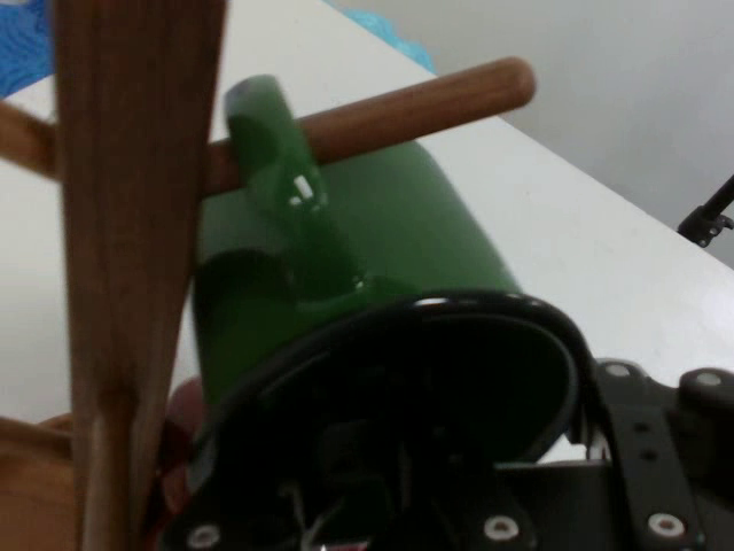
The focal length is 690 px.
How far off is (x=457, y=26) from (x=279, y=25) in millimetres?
481

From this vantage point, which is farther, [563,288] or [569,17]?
[569,17]

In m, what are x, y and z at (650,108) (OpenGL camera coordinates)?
(0.393, 0.231, -0.972)

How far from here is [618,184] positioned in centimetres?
106.7

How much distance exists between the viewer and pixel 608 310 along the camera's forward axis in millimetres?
525

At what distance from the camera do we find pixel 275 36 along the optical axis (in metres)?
0.593

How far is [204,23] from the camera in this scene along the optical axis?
9.5 centimetres

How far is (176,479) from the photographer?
21.4 centimetres

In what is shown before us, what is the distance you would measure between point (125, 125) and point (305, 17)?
55.6cm

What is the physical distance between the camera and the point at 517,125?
1.080m

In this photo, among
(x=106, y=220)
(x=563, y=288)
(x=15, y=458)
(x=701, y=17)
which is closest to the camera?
(x=106, y=220)

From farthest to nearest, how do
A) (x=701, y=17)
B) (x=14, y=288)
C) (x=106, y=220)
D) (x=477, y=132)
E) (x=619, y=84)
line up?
(x=619, y=84), (x=701, y=17), (x=477, y=132), (x=14, y=288), (x=106, y=220)

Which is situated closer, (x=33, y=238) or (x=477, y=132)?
(x=33, y=238)

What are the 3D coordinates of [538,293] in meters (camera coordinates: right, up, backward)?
(0.126, -0.014, -0.513)

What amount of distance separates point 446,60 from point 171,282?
3.249ft

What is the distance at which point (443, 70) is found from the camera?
3.522 ft

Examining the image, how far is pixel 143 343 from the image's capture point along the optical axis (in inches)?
5.92

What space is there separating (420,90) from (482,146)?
486 mm

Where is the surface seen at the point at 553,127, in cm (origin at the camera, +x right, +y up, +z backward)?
(28.1, 22.2, -105.7)

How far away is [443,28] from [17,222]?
0.764 metres

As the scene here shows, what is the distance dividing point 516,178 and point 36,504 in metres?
0.425

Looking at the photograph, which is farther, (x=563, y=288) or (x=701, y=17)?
(x=701, y=17)

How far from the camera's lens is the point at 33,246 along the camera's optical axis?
40.6 cm
